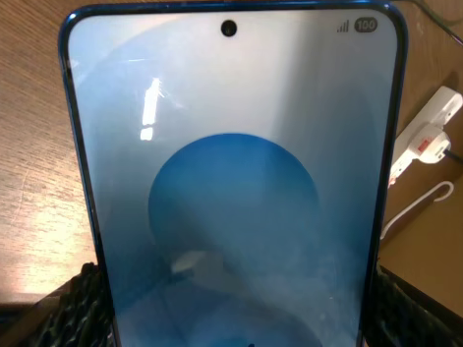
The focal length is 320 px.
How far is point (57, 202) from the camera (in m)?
0.259
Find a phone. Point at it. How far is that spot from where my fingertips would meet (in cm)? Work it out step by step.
Where the fingertips would meet: pixel (236, 283), depth ≈ 9.5 cm
Phone: pixel (233, 95), depth ≈ 7.4 cm
Forward = object depth − fingertip depth = 7.4 − 9.5 = -2.1 cm
Right of the fingertips ≈ 0.0 cm
Down from the fingertips ≈ -5.1 cm
Straight-line distance = √(forward² + right² + down²) = √((-2.1)² + 0.0² + (-5.1)²) = 5.5 cm
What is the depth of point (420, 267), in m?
0.803
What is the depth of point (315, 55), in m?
0.071
